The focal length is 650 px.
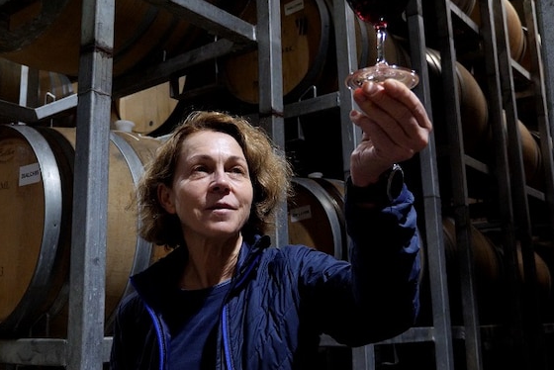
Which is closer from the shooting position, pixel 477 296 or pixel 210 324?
pixel 210 324

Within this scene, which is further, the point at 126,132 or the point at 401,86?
the point at 126,132

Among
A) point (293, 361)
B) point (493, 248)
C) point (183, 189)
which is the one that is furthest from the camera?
point (493, 248)

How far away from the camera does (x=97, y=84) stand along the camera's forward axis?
1.96 meters

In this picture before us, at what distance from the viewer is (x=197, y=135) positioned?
187 cm

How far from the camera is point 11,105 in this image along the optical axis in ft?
10.9

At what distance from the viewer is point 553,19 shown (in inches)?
67.1

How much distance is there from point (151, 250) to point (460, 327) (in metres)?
2.36

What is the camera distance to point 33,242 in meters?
2.20

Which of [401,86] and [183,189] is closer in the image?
[401,86]

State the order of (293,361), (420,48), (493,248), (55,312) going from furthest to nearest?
(493,248), (420,48), (55,312), (293,361)

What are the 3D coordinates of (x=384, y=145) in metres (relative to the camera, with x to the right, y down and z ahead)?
(0.18, -0.06, 1.08)

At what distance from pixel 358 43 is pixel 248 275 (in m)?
2.25

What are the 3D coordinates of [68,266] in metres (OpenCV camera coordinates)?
(-0.72, 0.28, 2.26)

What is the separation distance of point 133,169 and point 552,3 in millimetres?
1518

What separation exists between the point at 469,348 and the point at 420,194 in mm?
1001

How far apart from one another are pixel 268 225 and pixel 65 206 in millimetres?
750

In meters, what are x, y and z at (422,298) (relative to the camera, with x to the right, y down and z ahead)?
(0.85, 0.66, 3.87)

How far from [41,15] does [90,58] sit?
39cm

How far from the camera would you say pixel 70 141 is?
237 centimetres

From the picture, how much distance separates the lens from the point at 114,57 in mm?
2873

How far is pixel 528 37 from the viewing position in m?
6.32

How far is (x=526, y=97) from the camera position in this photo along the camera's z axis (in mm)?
6448
